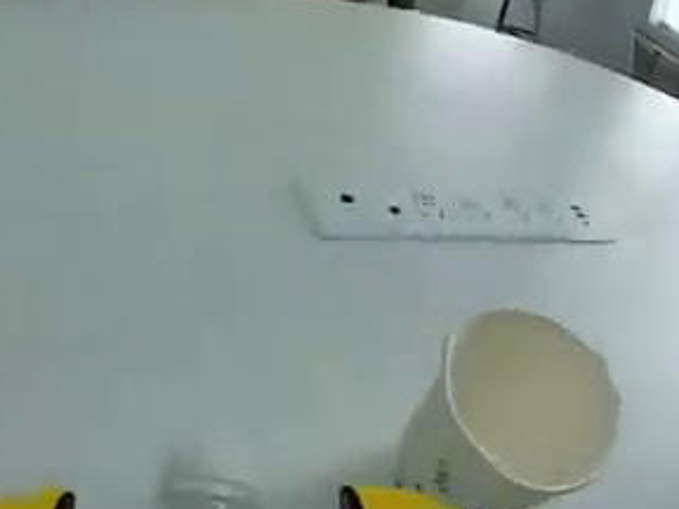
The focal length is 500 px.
Q: whether the paper cup at pixel <512, 415> is farther from the viewer than pixel <170, 312>
True or false?
A: false
Q: whether the white power strip at pixel <458, 210> is farther from the viewer than the white tabletop at pixel <50, 232>
True or false?
A: true
Q: whether pixel <192, 387> is farther from the viewer than pixel <517, 128>
True or false?
A: false
Q: whether pixel <119, 472> is farther from the viewer than pixel <427, 107>
True or false?
A: false
Q: whether pixel <434, 368> is farther from the viewer than pixel <288, 31>
True or false?
A: false
Q: If I drew a straight line from the white tabletop at pixel <50, 232> to the paper cup at pixel <512, 415>, how long would it be? Answer in a sentence.
A: The distance is about 9.9 inches.
